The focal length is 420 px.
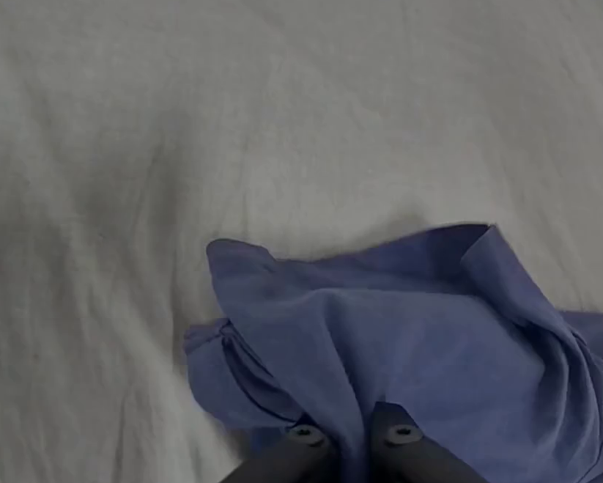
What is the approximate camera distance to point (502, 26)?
0.391 meters

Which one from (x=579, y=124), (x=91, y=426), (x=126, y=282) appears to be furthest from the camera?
(x=579, y=124)

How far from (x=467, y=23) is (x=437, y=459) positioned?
0.416m

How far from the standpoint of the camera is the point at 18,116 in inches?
7.22

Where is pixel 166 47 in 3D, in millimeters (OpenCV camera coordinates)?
(-85, -116, 229)

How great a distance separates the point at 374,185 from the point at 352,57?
0.347ft

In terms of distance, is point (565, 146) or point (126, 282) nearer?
point (126, 282)

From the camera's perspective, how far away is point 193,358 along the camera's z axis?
162mm

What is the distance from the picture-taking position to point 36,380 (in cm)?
15.0

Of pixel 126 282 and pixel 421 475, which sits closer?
pixel 421 475

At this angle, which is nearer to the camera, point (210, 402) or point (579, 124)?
point (210, 402)

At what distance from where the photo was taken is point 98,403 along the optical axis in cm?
15.6

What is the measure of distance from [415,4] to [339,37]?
12.0 cm

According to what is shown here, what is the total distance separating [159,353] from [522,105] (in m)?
0.361

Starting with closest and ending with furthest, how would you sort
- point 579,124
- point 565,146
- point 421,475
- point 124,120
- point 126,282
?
point 421,475 < point 126,282 < point 124,120 < point 565,146 < point 579,124

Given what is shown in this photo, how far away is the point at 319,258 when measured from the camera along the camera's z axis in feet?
0.701

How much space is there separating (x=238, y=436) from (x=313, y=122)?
178 mm

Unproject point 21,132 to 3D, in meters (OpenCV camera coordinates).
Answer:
(-0.147, -0.054, 0.182)

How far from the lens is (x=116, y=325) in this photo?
0.170m

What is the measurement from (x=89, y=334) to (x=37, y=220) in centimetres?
5.9

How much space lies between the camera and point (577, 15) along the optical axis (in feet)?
1.760

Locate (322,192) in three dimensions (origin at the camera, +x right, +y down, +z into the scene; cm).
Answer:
(1.1, -2.7, 22.9)

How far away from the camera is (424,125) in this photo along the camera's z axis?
278 mm
